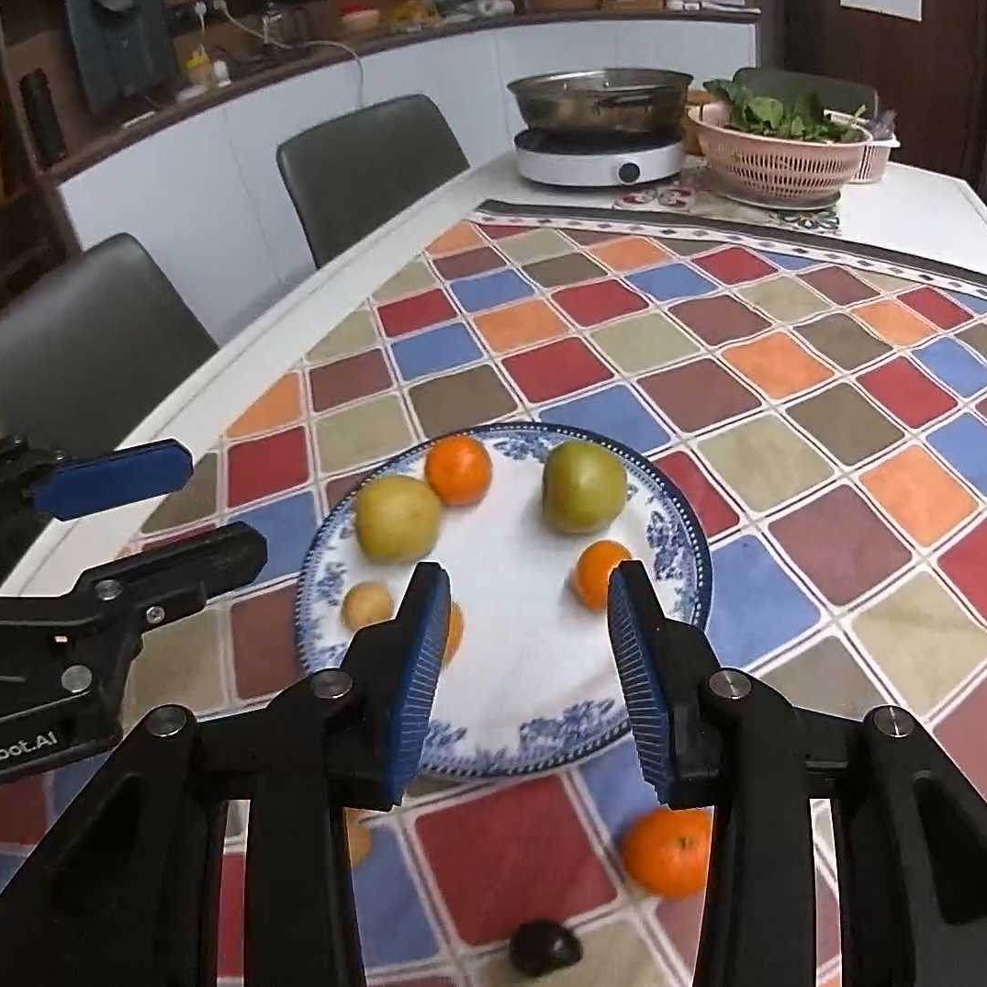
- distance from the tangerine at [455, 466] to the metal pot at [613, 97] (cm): 52.1
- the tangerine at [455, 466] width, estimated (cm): 3.8
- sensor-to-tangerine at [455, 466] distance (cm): 31.2
